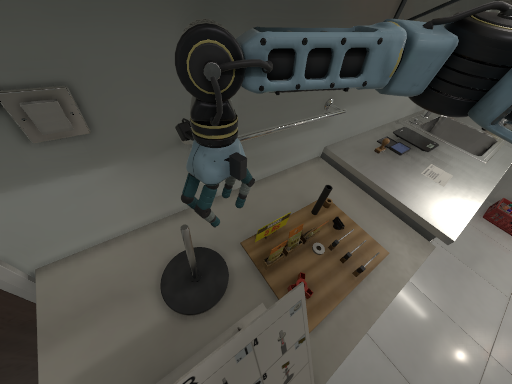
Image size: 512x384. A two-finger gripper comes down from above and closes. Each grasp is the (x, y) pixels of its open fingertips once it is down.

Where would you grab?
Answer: [[176, 237], [195, 232]]

